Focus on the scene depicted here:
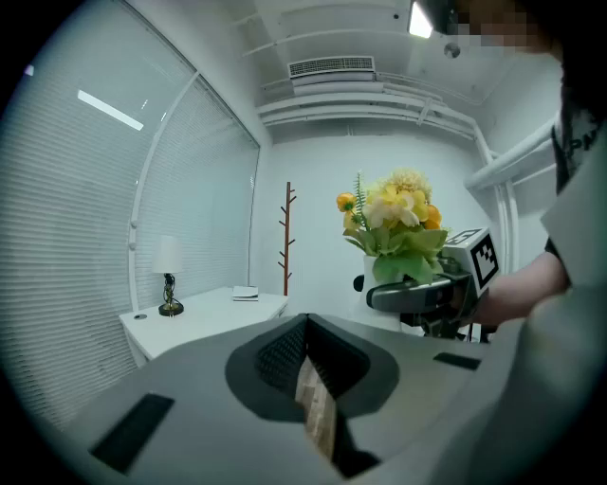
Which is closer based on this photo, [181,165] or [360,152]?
[181,165]

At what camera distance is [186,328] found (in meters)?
0.430

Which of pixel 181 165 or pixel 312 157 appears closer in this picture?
pixel 181 165

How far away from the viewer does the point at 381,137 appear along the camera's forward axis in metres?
1.496

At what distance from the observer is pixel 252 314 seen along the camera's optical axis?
2.110 ft

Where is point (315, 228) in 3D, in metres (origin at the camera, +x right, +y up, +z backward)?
(0.117, 0.143, -1.540)

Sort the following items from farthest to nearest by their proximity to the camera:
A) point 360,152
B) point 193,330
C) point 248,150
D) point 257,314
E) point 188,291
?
point 360,152 > point 248,150 > point 188,291 > point 257,314 > point 193,330

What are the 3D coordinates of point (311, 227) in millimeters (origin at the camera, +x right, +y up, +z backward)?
(77, 154, -1548)

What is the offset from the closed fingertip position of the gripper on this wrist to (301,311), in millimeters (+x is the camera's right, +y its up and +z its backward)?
(-46, -715, -1380)

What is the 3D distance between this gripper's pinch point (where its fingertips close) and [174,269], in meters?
0.726

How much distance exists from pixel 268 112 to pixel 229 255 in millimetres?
1756

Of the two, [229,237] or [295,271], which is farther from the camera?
[295,271]

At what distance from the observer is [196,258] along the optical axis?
849 mm

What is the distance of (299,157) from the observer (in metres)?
1.666

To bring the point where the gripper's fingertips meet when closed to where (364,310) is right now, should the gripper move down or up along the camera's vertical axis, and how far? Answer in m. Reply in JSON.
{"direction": "down", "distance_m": 0.027}

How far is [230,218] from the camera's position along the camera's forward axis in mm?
1191

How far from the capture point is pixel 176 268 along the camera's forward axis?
526 millimetres

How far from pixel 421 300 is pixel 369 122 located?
237.7 centimetres

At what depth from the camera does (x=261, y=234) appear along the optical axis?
5.381 ft

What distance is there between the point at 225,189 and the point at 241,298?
900mm

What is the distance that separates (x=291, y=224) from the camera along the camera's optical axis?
1.589 metres

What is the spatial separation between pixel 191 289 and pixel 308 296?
3.616 feet

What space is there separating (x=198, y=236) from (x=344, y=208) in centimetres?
103.0

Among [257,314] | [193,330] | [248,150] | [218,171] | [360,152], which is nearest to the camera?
[193,330]

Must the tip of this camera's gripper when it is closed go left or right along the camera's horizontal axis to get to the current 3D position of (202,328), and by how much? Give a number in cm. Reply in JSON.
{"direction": "left", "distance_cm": 42.5}

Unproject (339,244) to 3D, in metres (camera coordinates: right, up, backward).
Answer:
(0.363, -0.031, -1.479)

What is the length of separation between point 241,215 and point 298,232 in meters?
0.623
